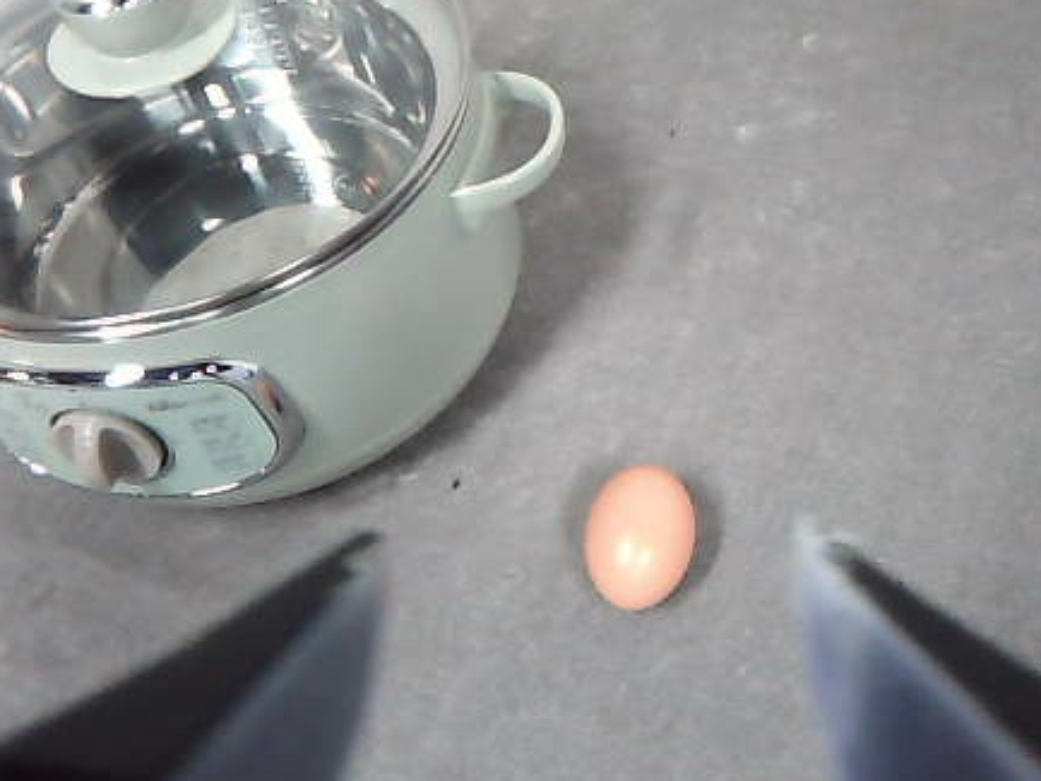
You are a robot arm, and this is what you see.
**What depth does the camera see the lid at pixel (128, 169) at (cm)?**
51

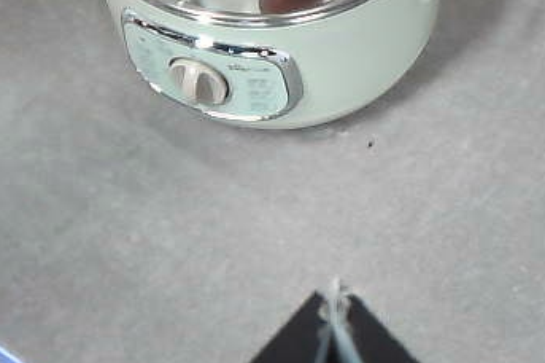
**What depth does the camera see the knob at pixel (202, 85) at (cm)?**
45

